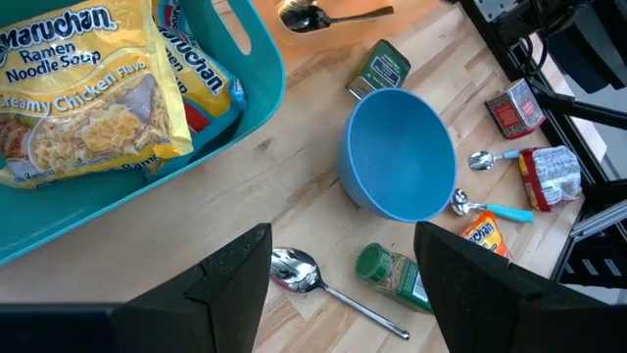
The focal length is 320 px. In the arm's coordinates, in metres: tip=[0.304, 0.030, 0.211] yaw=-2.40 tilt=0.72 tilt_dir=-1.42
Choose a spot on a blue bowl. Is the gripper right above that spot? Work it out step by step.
Blue bowl: pixel (397, 167)
Going straight down, the gripper lands at: (225, 248)
Offset right in the image ~ 0.209 m
Offset up in the image ~ 0.103 m
Image right, in the arm's axes = (cos(yaw), sin(yaw)) = (cos(-2.40), sin(-2.40)) = (-0.737, -0.675)
Image up, in the arm's axes = (-sin(yaw), cos(yaw)) = (0.675, -0.737)
Move = offset right * image right + offset up * image up = 0.209 * (-0.737, -0.675) + 0.103 * (0.675, -0.737) = (-0.085, -0.217) m
New position = tip + move = (0.304, 0.030) + (-0.085, -0.217) = (0.219, -0.187) m
Distance to move = sqrt((-0.085)**2 + (-0.217)**2) = 0.233 m
Lined up (within 0.02 m)? 0.233 >= 0.02, so no
